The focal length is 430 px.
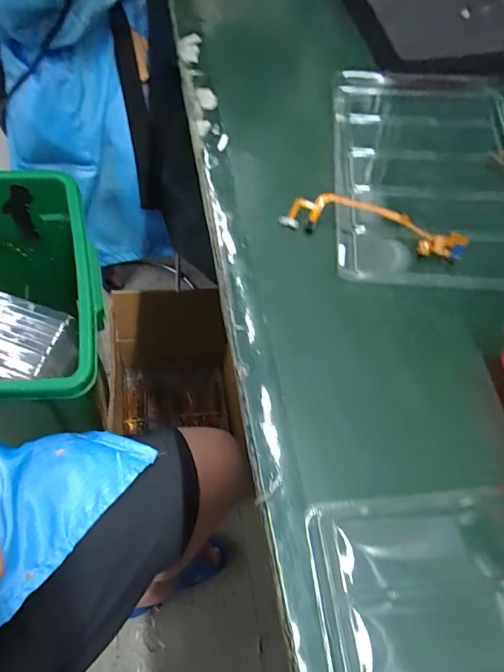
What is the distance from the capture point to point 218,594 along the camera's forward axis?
80.3 cm

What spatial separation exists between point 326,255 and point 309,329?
6.0 centimetres

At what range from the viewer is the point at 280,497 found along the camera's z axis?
23.0cm

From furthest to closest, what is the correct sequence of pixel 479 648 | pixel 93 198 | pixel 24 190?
pixel 93 198 → pixel 24 190 → pixel 479 648

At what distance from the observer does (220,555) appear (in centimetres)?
84.0

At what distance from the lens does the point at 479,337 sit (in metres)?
0.318

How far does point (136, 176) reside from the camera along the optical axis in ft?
2.298

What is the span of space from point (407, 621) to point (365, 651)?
0.087ft

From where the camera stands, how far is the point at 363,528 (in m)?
0.224

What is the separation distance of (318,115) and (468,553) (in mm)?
740

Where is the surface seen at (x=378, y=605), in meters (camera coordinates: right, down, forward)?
(0.064, 0.136, 0.201)

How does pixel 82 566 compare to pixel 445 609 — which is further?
pixel 82 566

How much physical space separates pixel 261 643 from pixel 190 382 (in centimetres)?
58.9

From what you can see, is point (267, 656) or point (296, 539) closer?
point (296, 539)

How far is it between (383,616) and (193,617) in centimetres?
75.4

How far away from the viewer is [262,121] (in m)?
0.865

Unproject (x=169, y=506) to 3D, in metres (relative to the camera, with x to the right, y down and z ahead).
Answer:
(-0.088, 0.182, 0.423)

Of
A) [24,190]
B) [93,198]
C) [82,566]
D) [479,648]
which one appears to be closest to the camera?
[479,648]

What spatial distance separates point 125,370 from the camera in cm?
96.9

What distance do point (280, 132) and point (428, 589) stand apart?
798 mm

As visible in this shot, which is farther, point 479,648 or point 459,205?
point 459,205

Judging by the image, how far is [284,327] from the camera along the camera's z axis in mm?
313

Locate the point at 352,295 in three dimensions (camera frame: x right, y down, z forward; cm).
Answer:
(6.8, -2.1, 33.4)
